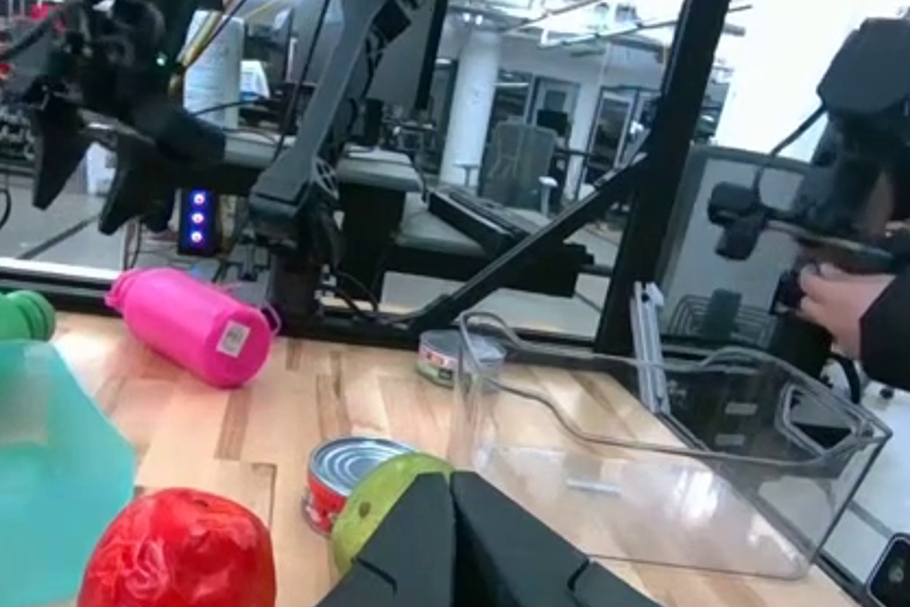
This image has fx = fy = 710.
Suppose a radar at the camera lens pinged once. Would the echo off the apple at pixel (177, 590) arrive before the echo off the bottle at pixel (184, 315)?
yes
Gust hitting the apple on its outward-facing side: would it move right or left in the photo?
right
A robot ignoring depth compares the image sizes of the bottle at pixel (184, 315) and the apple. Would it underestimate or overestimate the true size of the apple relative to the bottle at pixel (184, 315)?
overestimate
